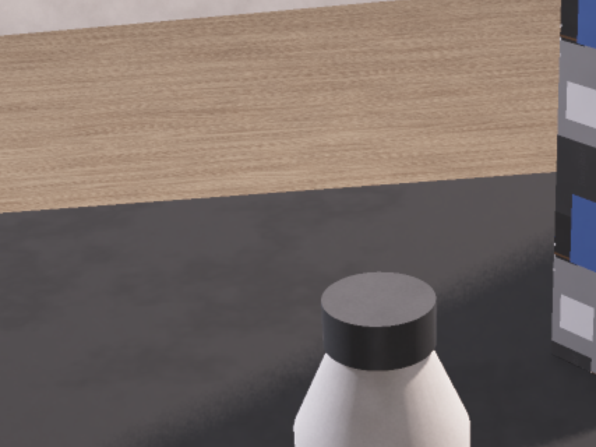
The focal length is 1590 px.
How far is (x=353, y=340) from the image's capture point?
40.4cm

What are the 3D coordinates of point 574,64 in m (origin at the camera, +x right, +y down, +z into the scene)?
(0.100, -0.057, 0.572)

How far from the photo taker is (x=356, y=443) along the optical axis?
0.410 m

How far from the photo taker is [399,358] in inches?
15.96

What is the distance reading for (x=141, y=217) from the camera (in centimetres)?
76.6

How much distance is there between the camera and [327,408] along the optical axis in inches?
16.36

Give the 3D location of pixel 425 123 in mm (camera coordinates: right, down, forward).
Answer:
(217, -170, 2705)

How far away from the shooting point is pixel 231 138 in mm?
2681

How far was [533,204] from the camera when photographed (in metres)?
0.759

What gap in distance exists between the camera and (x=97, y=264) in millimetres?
722
